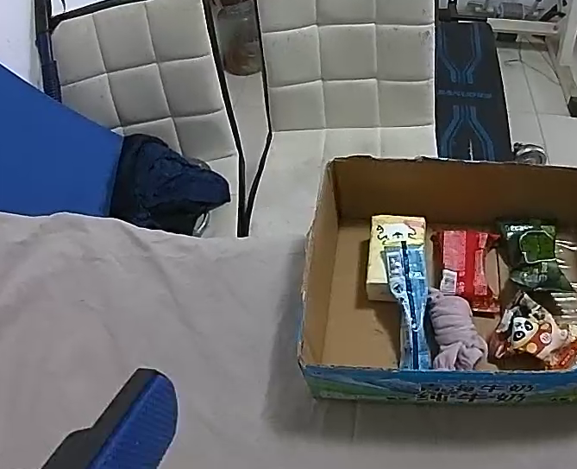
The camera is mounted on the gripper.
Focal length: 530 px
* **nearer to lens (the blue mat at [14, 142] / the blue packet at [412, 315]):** The blue packet
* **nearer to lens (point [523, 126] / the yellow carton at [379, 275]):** The yellow carton at [379, 275]
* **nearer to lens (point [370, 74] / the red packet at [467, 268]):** The red packet at [467, 268]
